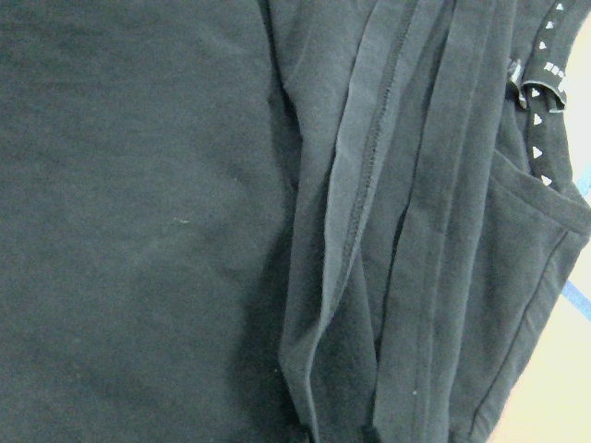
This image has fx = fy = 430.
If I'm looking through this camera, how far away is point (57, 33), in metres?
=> ~0.189m
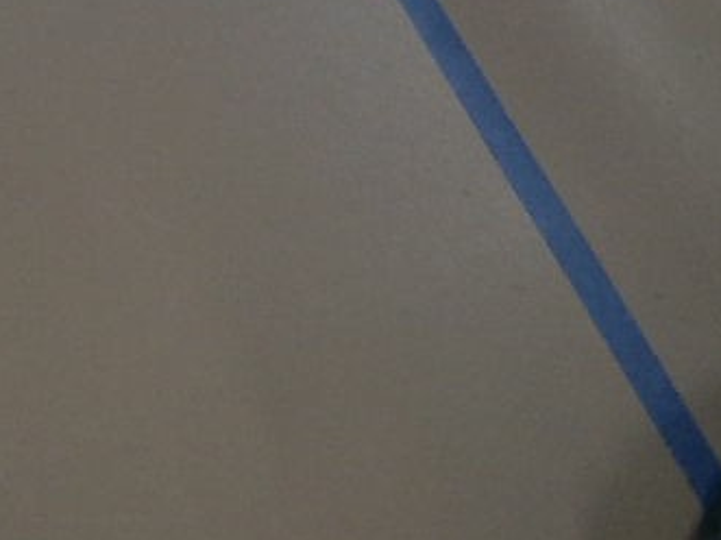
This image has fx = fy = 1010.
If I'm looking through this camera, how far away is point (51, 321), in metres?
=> ~0.264m
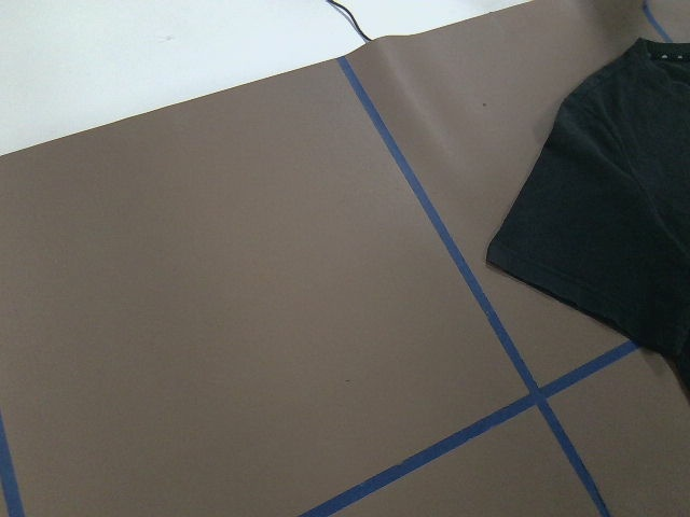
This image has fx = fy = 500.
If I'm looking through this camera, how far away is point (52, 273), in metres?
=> ~0.430m
